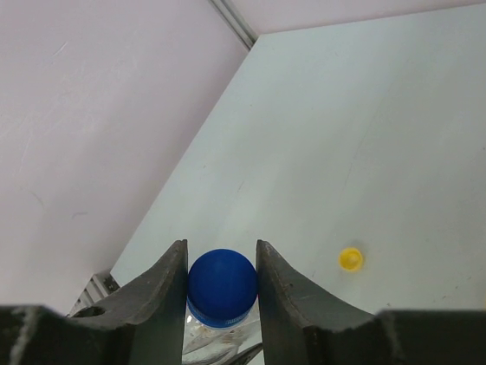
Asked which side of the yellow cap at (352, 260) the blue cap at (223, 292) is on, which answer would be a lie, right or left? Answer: Right
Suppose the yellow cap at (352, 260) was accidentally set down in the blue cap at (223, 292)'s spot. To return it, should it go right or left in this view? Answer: Right
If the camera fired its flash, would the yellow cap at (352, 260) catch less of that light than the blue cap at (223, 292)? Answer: Yes
